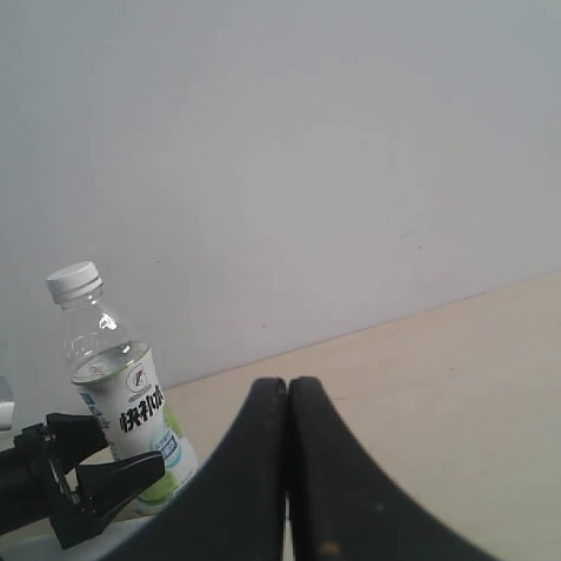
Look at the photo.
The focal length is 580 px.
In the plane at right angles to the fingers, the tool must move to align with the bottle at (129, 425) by 12.1 cm to the left and 21.6 cm down.
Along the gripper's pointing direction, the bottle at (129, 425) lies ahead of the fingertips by 29.6 cm.
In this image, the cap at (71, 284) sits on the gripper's left.
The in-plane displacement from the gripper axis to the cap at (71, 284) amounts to 15.9 cm to the left and 10.0 cm down.
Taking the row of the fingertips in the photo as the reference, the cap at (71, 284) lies above it.
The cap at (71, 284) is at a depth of 44.7 cm.
